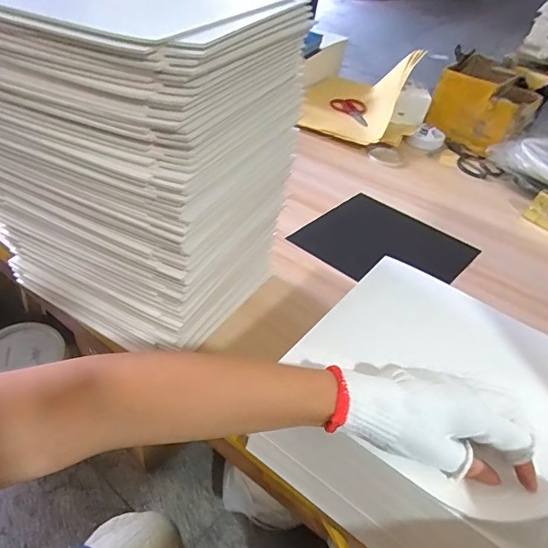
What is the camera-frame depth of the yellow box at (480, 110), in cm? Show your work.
Edges: (434, 89), (530, 122)
Actual span parallel to the image plane ~ 26.2 cm
Span in pixels = sqrt((530 - 434)**2 + (122 - 89)**2) = 102 px
Focal length ~ 440 px
Depth = focal length * actual span / span in pixels = 440 * 26.2 / 102 = 113.0 cm
